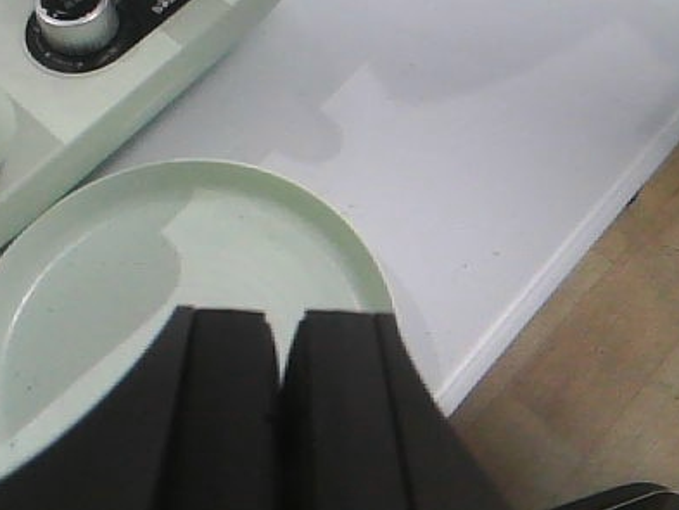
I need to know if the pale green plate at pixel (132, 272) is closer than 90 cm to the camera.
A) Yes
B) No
A
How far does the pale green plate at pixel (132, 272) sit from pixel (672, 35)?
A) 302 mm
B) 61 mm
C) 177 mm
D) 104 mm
A
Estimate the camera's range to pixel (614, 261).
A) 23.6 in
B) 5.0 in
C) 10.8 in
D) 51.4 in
D
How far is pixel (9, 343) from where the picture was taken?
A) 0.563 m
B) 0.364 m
B
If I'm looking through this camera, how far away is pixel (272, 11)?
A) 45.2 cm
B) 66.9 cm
A
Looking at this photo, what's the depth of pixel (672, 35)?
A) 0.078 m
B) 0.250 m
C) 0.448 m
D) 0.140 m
C
